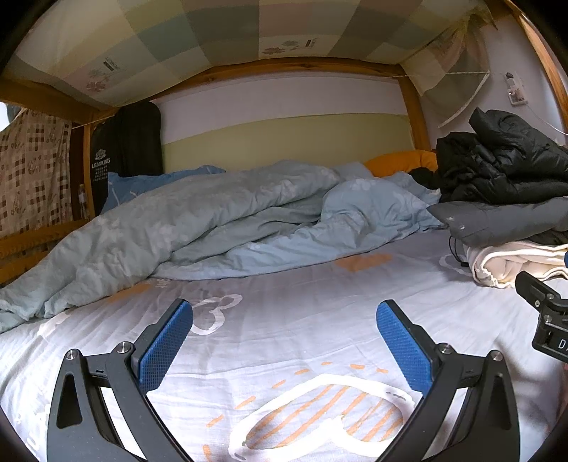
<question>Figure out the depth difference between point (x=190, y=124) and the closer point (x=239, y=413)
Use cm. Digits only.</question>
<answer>80.7</answer>
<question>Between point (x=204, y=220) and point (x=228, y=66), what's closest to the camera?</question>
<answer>point (x=204, y=220)</answer>
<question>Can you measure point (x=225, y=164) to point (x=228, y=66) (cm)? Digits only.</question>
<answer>55.2</answer>
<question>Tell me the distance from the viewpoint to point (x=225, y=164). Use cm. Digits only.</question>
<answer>100.9</answer>
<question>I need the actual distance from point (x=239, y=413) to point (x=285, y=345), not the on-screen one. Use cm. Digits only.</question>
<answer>11.0</answer>
